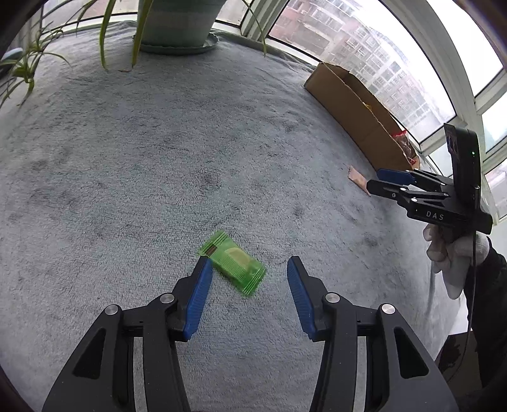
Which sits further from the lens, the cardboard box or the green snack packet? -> the cardboard box
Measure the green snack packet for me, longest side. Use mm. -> 47 mm
